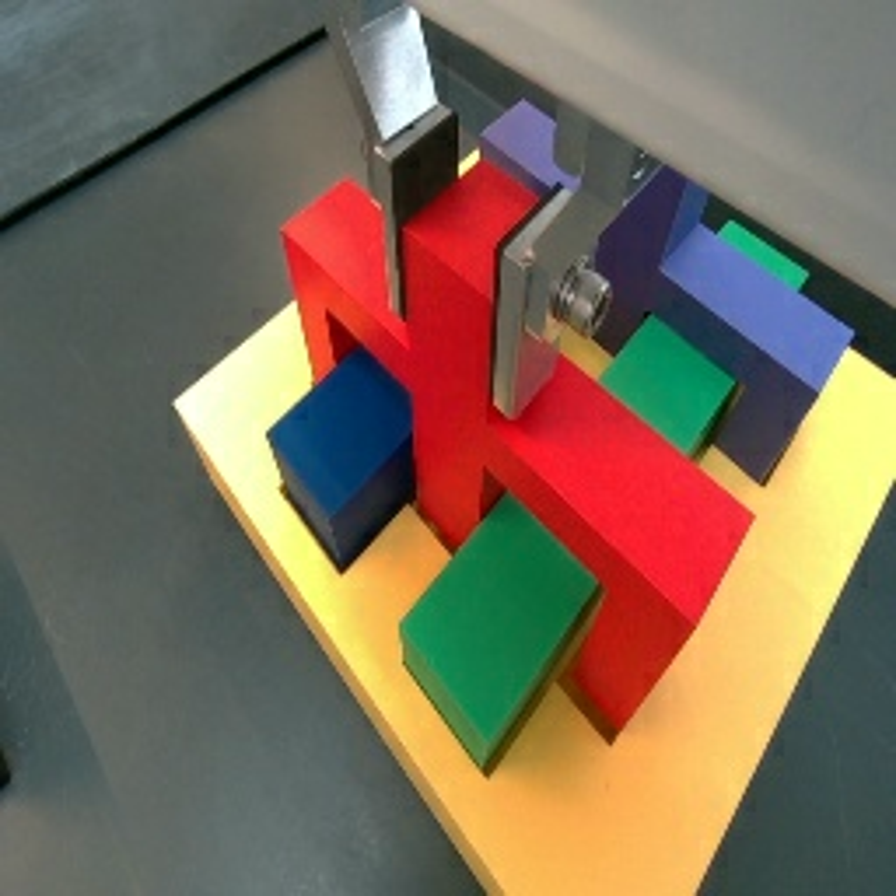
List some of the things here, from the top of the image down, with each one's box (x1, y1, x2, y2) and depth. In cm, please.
1. purple block: [480, 102, 581, 196]; 23.8 cm
2. purple block: [595, 168, 686, 354]; 21.1 cm
3. green block: [718, 220, 808, 290]; 23.6 cm
4. purple block: [654, 224, 854, 483]; 18.8 cm
5. yellow board: [175, 308, 896, 896]; 16.6 cm
6. green block: [598, 318, 735, 455]; 20.3 cm
7. blue block: [266, 350, 413, 570]; 19.0 cm
8. green block: [399, 497, 598, 770]; 16.3 cm

